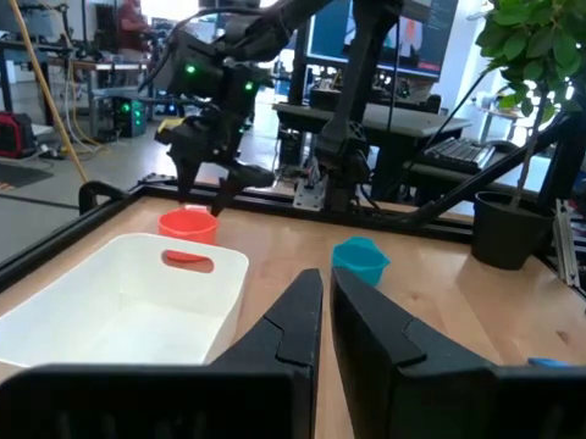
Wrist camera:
I'm wondering how far pixel (318, 145) is from pixel (508, 67). (Unit: mm) Reply in plain English. About 303 millimeters, straight-line.
I'm wondering how far pixel (231, 337) is from pixel (286, 284). (Unit: mm) Reply in plain English. About 135 millimeters, straight-line.
I'm wondering how far pixel (347, 187) is from pixel (173, 156). (Unit: mm) Reply in plain English. About 313 millimeters, straight-line.
Depth reading at pixel (231, 337) in mm? Reply in plain English. The depth is 384 millimeters.
Which sits further from the lens, pixel (318, 145) or pixel (56, 298)? Reply in plain English. Pixel (318, 145).
Which is the closer of the two, pixel (286, 284) or pixel (347, 187)? Reply in plain English. Pixel (286, 284), it seems.
